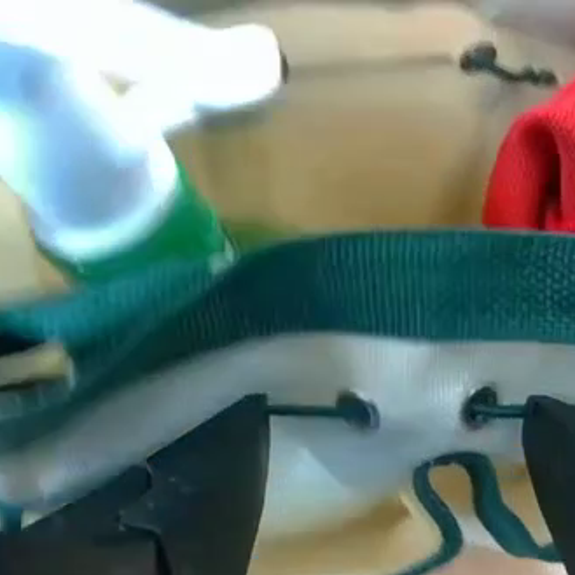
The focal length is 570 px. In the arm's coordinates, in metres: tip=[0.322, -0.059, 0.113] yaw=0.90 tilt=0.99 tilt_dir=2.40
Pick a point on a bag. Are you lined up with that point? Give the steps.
Bag: at (34, 378)
Spot straight below the gripper: (399, 418)
Offset right in the picture ≈ -0.067 m
Offset up in the picture ≈ 0.002 m
Picture right, in the arm's axes = (cos(yaw), sin(yaw)) = (cos(0.90), sin(0.90)) = (0.622, 0.783)
Picture up, in the arm's axes = (-sin(yaw), cos(yaw)) = (-0.783, 0.622)
Move = offset right * picture right + offset up * picture up = -0.067 * (0.622, 0.783) + 0.002 * (-0.783, 0.622) = (-0.043, -0.051) m
New position = tip + move = (0.322, -0.059) + (-0.043, -0.051) = (0.279, -0.110) m
Length of the move = sqrt((-0.043)^2 + (-0.051)^2) = 0.067 m
Lined up (within 0.02 m)? 0.067 >= 0.02, so no
